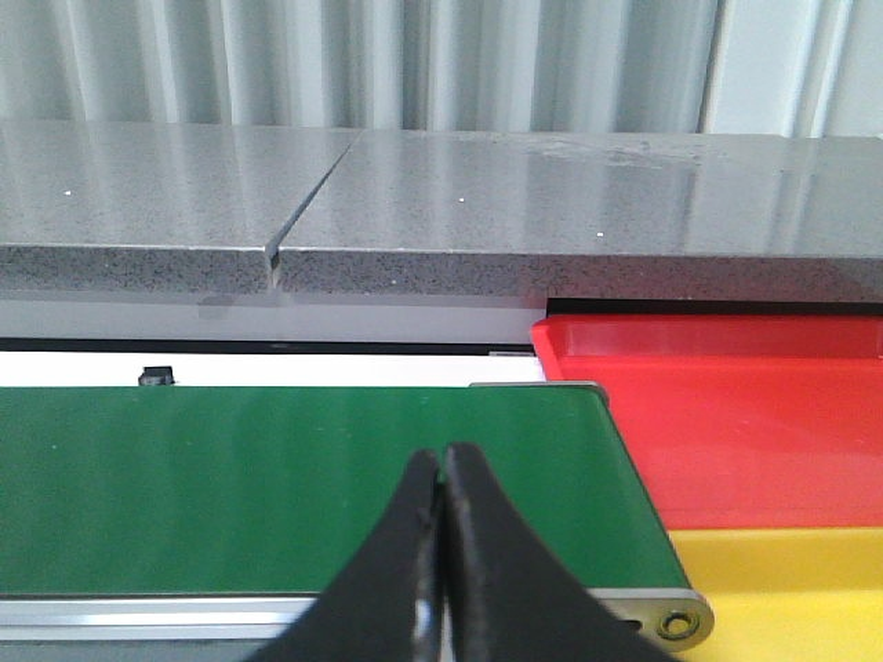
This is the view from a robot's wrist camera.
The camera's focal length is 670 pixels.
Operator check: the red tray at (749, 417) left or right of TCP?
right

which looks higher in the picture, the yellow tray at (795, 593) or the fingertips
the fingertips

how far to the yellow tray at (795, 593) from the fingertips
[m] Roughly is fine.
0.28 m

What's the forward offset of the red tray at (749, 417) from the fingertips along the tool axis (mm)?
321 mm

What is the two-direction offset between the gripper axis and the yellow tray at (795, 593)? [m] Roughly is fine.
right 0.17 m and down 0.17 m

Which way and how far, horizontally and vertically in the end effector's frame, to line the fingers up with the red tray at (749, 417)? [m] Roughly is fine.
right 0.22 m and down 0.16 m

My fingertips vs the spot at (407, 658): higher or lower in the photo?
higher

